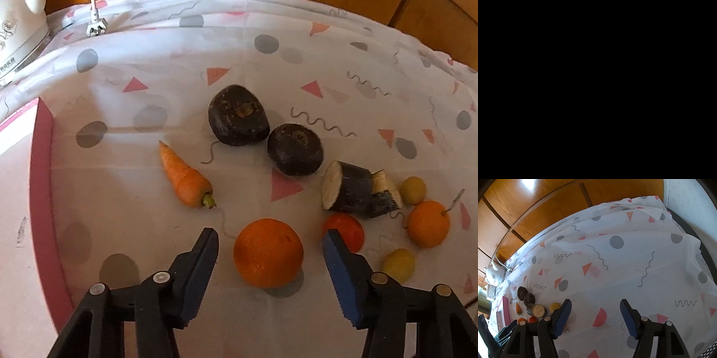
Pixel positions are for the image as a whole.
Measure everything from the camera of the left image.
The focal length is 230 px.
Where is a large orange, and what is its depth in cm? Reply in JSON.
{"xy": [267, 252], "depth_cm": 11.2}
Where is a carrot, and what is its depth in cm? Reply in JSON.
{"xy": [185, 178], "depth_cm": 13.6}
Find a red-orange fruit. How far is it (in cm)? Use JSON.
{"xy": [346, 230], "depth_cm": 13.8}
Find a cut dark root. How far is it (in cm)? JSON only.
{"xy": [357, 192], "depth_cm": 14.5}
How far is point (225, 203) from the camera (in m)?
0.152
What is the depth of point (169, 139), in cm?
16.6
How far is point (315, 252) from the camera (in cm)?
14.7
